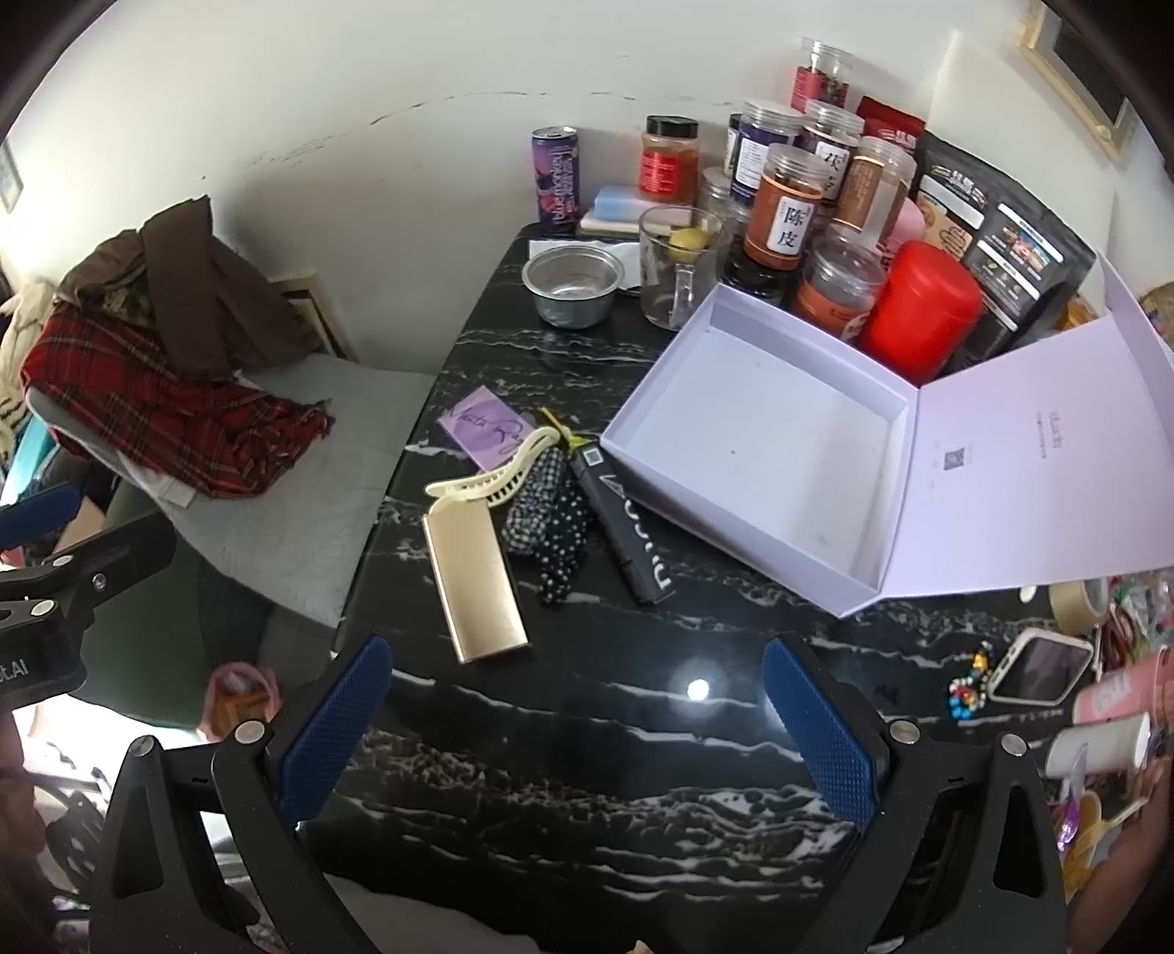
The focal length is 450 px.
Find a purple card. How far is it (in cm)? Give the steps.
Position in the image: (486, 428)
Opposite edges: (462, 449), (508, 406)
Size in the image = sqrt((508 - 462)**2 + (449 - 406)**2) = 63 px
Real size ~ 5.1 cm
Distance from the camera = focal length * real size / size in the image = 450 * 5.1 / 63 = 36.4 cm
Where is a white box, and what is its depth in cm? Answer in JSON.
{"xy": [853, 485], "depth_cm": 34.2}
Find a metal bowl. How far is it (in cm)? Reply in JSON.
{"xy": [572, 282], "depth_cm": 45.2}
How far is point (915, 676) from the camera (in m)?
0.269
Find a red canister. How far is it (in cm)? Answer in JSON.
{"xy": [927, 306], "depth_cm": 29.1}
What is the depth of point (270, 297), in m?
0.652
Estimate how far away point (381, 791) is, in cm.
25.0
